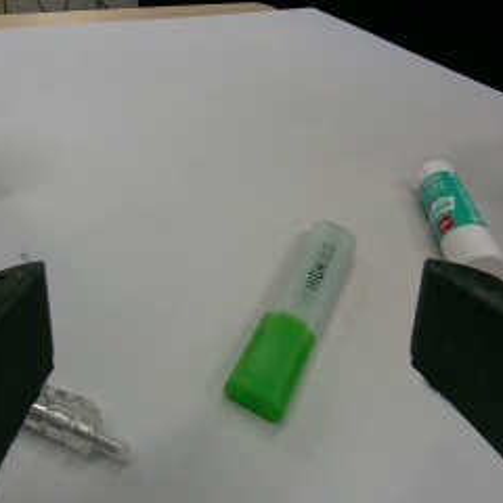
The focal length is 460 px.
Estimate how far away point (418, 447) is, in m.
0.170
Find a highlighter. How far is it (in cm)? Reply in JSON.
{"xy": [263, 380], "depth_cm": 16.5}
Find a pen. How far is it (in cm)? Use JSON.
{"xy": [61, 413], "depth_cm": 15.1}
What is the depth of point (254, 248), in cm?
23.9
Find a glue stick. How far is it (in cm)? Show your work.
Location: (470, 248)
Opposite edges: (437, 235), (479, 211)
Apparent span = sqrt((479 - 437)^2 + (235 - 211)^2) = 48 px
Physical span: about 2.6 cm
Depth = focal length * physical span / apparent span = 460 * 2.6 / 48 = 24.9 cm
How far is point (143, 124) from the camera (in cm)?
31.5
